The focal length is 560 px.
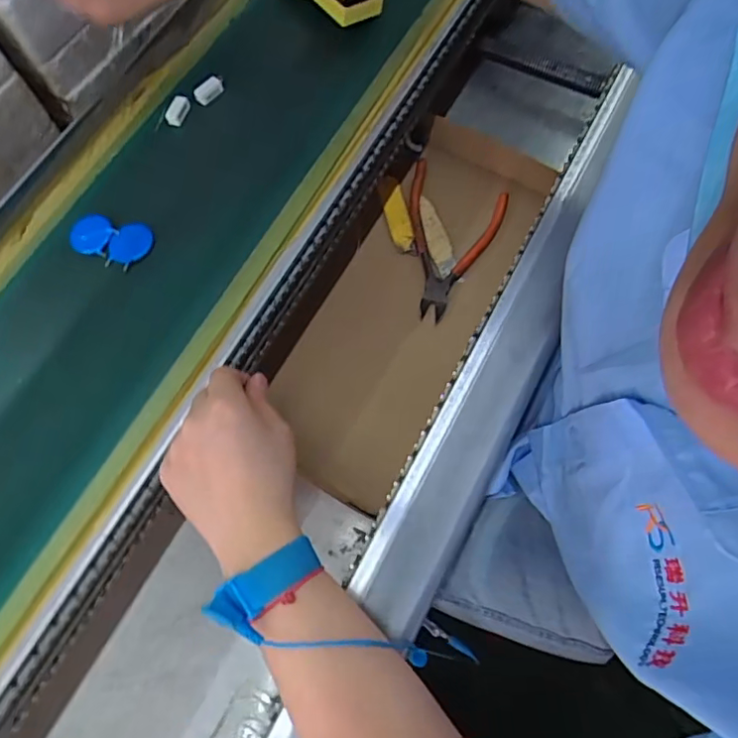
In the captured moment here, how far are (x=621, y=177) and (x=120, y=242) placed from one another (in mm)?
342

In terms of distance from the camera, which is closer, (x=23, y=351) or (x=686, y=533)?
(x=686, y=533)

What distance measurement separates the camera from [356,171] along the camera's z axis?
1.462 feet

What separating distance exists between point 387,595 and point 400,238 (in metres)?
0.33

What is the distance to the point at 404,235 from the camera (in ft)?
1.75

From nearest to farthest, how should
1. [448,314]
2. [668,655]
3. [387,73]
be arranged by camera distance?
1. [668,655]
2. [387,73]
3. [448,314]

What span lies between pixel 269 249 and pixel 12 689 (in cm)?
31.8

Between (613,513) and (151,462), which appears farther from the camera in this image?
(151,462)

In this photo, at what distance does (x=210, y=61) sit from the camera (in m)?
0.46

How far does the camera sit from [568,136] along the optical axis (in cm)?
60.9

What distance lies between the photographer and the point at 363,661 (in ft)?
0.90

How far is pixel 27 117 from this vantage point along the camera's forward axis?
1.636 ft

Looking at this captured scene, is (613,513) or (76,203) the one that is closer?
(613,513)

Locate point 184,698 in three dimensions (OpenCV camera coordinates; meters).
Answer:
(-0.137, 0.245, 0.415)

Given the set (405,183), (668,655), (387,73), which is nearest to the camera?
(668,655)

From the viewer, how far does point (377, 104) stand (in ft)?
1.49

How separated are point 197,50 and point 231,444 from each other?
37.9cm

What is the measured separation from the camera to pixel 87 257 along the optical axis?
0.42m

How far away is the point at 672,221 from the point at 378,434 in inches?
11.09

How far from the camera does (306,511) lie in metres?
0.45

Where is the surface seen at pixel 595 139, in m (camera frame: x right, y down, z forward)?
(0.176, -0.178, 0.434)

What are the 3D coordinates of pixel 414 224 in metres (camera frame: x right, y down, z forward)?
(0.043, -0.137, 0.530)

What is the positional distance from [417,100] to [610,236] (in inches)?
9.84
